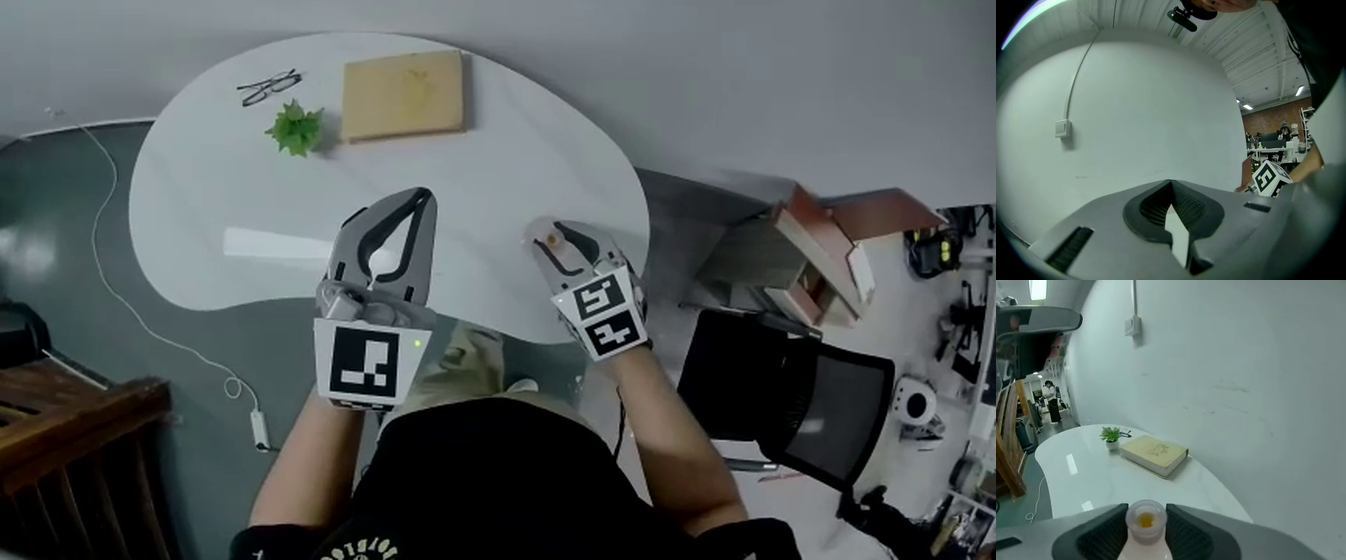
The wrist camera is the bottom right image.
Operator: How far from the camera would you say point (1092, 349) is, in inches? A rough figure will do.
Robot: 44
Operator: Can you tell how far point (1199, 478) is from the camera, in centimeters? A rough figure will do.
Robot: 37
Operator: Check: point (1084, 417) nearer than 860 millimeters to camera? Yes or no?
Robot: no
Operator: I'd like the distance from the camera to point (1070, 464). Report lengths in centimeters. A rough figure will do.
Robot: 38
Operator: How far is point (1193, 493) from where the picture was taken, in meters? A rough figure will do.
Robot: 0.31
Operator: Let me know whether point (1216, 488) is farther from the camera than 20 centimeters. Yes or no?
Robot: yes
